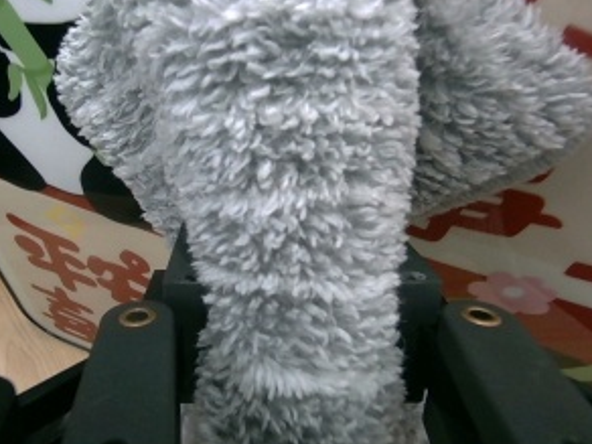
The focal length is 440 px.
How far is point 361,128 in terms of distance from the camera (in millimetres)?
66

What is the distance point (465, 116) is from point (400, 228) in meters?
0.022

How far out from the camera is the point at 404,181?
0.234 ft

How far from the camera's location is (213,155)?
0.066 m

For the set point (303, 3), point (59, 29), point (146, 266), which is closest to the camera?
point (303, 3)

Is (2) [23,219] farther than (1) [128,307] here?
Yes

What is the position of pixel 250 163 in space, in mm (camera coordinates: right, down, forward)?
(-7, -9, 66)

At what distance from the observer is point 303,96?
6.4cm

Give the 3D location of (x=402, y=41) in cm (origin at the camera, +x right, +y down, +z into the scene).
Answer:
(1.5, -2.6, 6.5)

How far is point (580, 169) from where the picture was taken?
0.102 meters

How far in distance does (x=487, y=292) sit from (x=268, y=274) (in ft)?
0.302

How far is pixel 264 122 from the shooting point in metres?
0.064

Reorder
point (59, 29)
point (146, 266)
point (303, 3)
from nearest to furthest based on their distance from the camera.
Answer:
point (303, 3) → point (59, 29) → point (146, 266)

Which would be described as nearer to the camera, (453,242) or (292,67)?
(292,67)

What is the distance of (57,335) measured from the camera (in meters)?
0.280

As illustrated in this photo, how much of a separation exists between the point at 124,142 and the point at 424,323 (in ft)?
0.220

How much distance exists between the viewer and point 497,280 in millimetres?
133

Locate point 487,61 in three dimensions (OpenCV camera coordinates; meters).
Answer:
(0.029, -0.025, 0.071)

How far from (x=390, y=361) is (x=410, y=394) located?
0.039 feet

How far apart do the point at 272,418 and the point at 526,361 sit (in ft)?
0.127

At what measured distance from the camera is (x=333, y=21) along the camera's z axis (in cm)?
6.2

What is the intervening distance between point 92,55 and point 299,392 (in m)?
0.070

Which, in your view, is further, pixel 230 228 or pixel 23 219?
pixel 23 219
